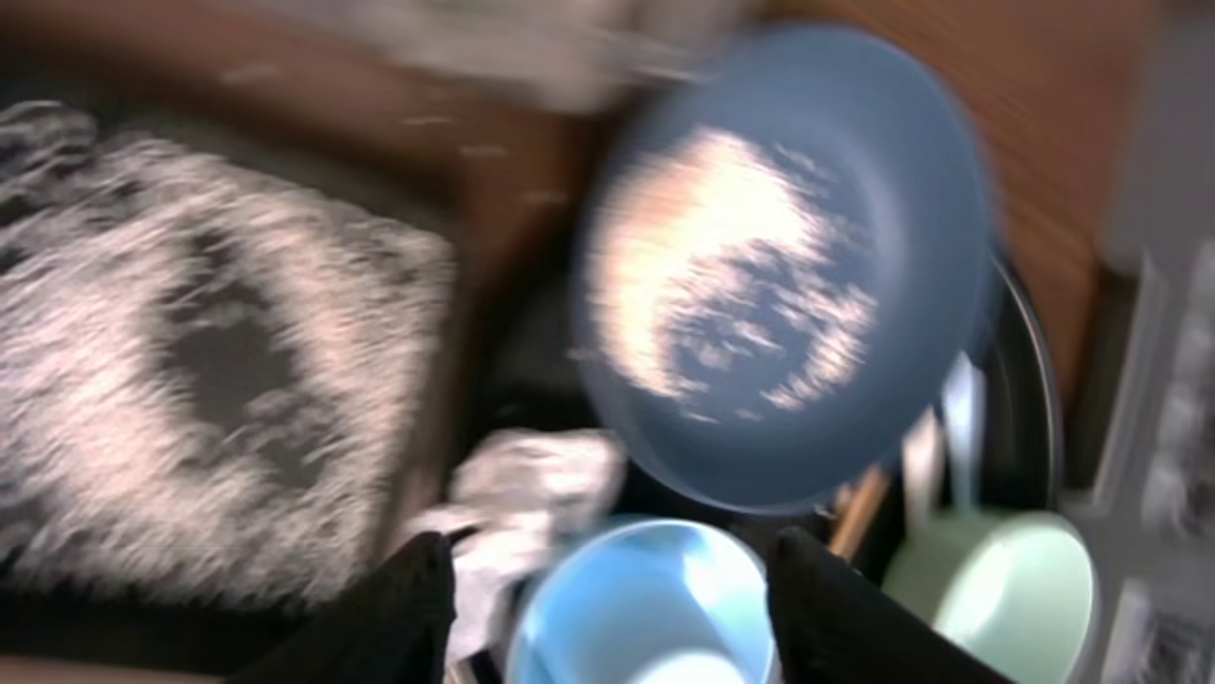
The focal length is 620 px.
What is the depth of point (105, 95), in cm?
22.1
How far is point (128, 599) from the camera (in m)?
0.233
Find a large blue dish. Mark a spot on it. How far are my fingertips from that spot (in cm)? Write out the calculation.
Where the fingertips would meet: at (606, 563), depth ≈ 9.5 cm
Large blue dish: at (817, 94), depth ≈ 27.4 cm
Forward = object depth - fingertip depth = 27.4 - 9.5 = 17.9 cm
Right of the fingertips ≈ 9.2 cm
Down from the fingertips ≈ -14.5 cm
Distance = √(forward² + right² + down²) = √(17.9² + 9.2² + (-14.5)²) = 24.8 cm
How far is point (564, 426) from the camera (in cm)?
27.9
